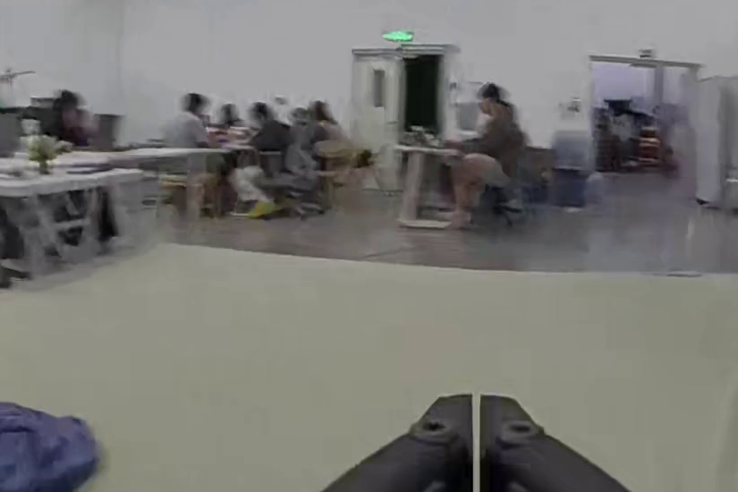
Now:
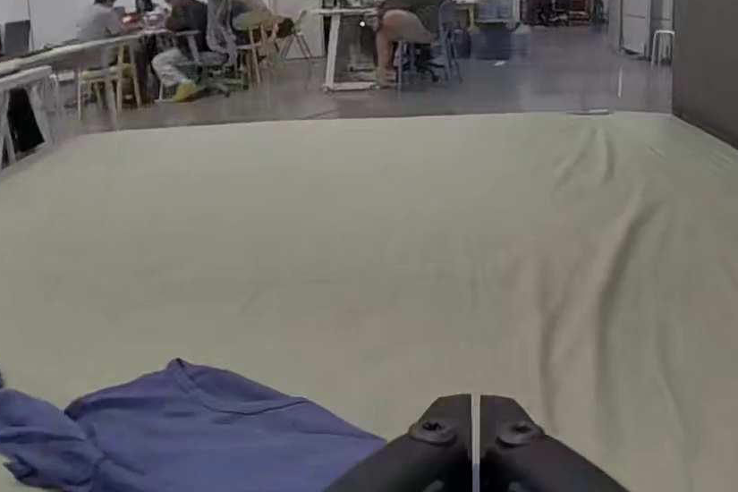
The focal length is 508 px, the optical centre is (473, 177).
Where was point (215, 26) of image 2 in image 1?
[296, 150]
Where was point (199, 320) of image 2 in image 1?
[314, 468]
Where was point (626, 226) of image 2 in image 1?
[728, 395]
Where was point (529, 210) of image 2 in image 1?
[633, 378]
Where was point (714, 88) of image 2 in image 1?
out of view
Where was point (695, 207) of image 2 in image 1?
out of view
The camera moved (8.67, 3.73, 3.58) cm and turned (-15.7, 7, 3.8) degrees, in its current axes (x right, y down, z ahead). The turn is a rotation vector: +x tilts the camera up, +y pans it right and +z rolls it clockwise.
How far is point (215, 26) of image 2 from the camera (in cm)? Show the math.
Match in image 1: (296, 150)
Lens distortion: too large to triangulate
Depth ~ 424.9 cm
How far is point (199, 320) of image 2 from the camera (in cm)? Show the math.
Match in image 1: (314, 468)
Lens distortion: too large to triangulate
Depth ~ 52.1 cm
